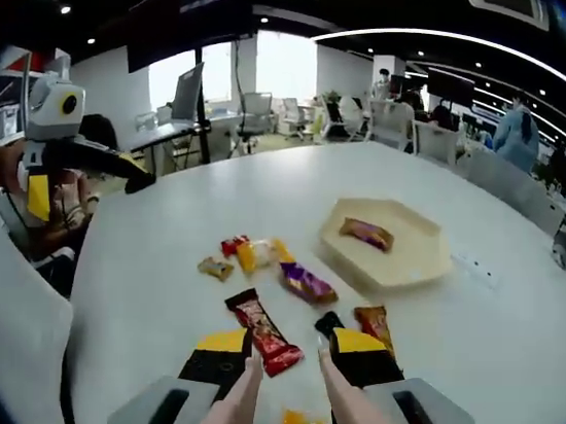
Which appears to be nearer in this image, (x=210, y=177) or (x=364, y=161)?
(x=210, y=177)

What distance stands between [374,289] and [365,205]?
7.25 inches

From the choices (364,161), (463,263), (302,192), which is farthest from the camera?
(364,161)

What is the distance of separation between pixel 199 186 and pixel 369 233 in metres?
0.489

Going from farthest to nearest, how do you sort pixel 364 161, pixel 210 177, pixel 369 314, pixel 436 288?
pixel 364 161, pixel 210 177, pixel 436 288, pixel 369 314

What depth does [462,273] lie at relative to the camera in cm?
27.7

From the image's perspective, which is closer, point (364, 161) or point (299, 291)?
point (299, 291)

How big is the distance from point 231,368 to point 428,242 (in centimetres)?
37.2

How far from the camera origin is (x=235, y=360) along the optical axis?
0.217ft

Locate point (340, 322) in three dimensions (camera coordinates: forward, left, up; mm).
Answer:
(216, -64, -124)

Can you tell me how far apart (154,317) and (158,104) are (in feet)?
14.489

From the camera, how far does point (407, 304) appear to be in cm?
23.9

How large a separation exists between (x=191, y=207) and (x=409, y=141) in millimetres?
1777

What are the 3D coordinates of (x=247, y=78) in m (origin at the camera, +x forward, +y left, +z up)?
(4.302, 0.834, 3.079)

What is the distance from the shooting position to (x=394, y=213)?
0.386 metres

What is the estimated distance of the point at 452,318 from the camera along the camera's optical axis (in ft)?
0.665

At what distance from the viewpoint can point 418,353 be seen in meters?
0.171

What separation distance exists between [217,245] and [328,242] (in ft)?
0.603

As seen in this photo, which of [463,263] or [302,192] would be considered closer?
[463,263]

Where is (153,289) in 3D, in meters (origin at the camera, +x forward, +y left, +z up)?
(0.258, 0.187, -0.107)

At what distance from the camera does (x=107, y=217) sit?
0.454 metres

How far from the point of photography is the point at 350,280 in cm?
28.5

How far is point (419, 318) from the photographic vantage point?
215 mm
